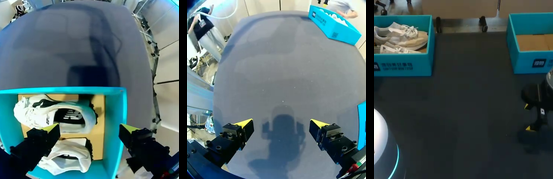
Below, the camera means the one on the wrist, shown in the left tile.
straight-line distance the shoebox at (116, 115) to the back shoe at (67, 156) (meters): 0.227
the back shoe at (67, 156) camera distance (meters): 0.214
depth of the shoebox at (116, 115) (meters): 0.176
